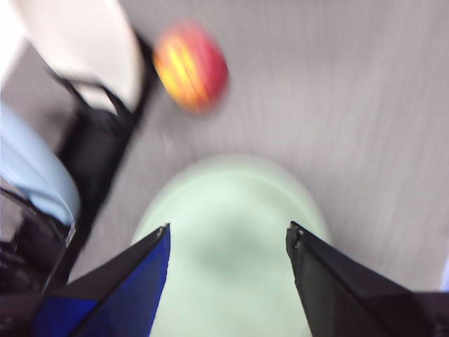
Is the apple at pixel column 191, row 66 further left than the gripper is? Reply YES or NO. YES
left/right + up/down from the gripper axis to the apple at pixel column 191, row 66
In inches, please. 1.6 to the left, then 2.2 up
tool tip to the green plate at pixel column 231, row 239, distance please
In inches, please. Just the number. 7.3
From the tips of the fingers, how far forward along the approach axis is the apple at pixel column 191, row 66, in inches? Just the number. 9.1
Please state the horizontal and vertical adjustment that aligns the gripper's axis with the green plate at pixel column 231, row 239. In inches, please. 0.1 to the right, then 4.1 down
